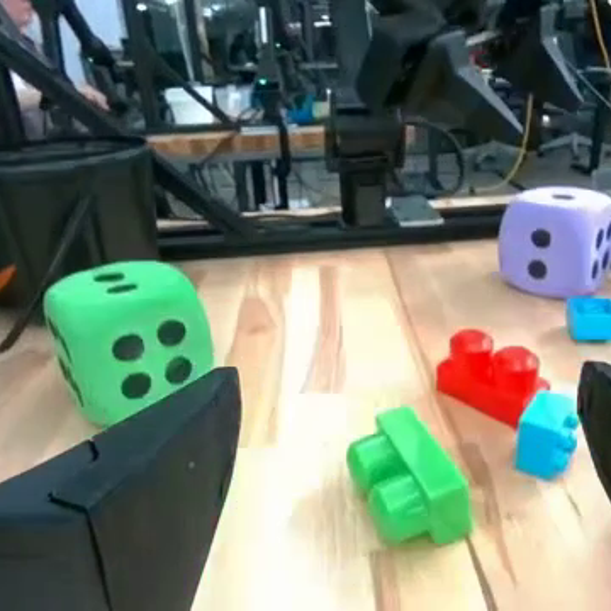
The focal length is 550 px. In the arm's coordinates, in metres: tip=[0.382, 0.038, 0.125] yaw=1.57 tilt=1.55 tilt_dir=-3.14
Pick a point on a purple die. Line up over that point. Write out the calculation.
Purple die: pixel (559, 240)
Going straight down, the gripper lands: below the picture
Error right in the picture ≈ 0.139 m
Error up in the picture ≈ 0.350 m
Picture right, in the arm's axes = (cos(yaw), sin(yaw)) = (cos(1.57), sin(1.57)) = (0.001, 1.000)
Picture up, in the arm's axes = (-sin(yaw), cos(yaw)) = (-1.000, 0.001)
Move = error right × picture right + error up × picture up = 0.139 × (0.001, 1.000) + 0.350 × (-1.000, 0.001) = (-0.350, 0.139) m
New position = tip + move = (0.382, 0.038) + (-0.350, 0.139) = (0.032, 0.177) m
Length of the move = √((-0.350)² + 0.139²) = 0.377 m
Lined up to begin with (within 0.02 m)? 0.377 ≥ 0.02, so no
